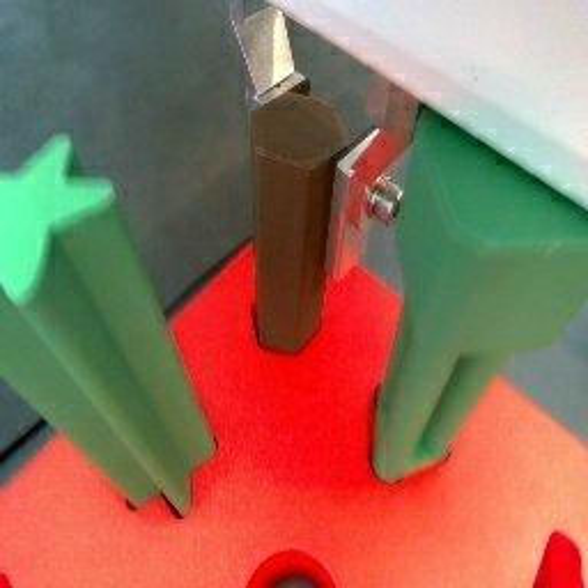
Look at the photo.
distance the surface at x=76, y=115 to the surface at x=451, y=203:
0.220 meters.
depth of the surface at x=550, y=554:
0.125 meters.
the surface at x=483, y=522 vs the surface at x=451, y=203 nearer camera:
The surface at x=451, y=203.
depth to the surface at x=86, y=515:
0.138 meters.
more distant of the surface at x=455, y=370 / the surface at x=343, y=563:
The surface at x=343, y=563.
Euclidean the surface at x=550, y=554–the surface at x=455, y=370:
0.071 meters.
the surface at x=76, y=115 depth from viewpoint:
0.208 meters.
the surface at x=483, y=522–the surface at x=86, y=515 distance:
0.150 meters.
